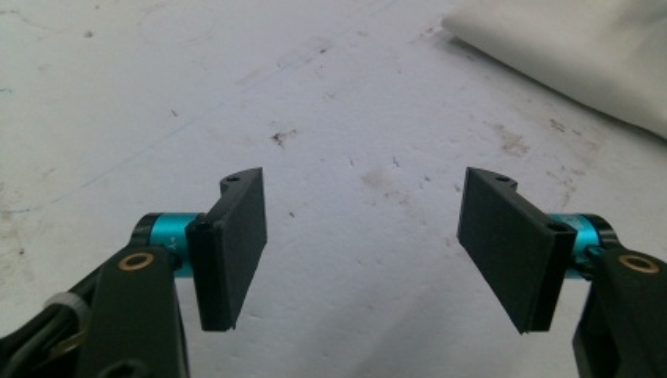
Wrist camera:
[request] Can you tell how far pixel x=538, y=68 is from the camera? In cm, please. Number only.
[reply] 19.4
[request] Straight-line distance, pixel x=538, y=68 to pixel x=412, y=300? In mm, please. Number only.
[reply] 157
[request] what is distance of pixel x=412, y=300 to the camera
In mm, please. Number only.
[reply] 125
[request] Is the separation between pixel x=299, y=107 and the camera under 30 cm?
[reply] yes
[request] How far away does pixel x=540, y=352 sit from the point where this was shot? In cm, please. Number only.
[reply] 11.5
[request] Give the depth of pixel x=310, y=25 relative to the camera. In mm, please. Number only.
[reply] 229
